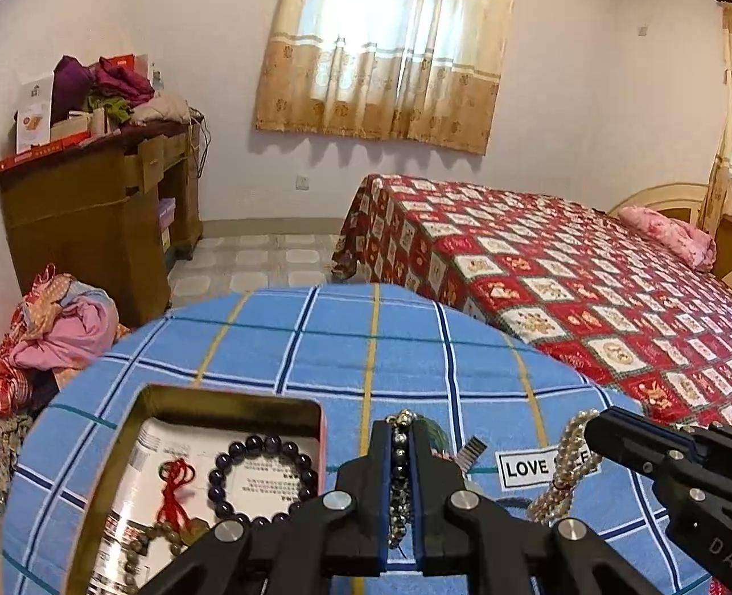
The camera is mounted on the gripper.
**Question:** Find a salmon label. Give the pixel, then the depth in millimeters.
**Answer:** No salmon label visible

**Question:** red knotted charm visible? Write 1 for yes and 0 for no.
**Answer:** 1

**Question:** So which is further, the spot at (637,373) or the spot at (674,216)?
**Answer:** The spot at (674,216)

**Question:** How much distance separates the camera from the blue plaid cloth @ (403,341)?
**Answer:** 366 millimetres

